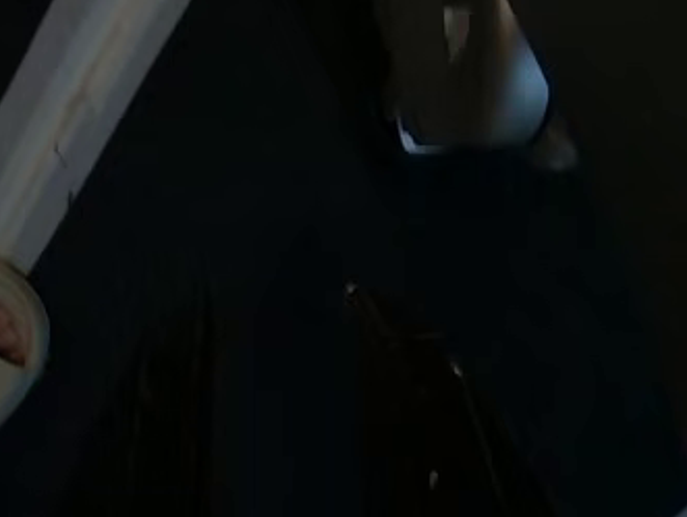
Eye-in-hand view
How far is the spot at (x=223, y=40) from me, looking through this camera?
That's 574mm.
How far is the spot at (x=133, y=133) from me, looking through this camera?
That's 592mm.
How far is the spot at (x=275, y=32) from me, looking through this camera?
That's 576mm.
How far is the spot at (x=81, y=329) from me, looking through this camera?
That's 626mm.
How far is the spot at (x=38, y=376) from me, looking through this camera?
That's 642mm.
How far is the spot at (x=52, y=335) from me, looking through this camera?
That's 635mm.
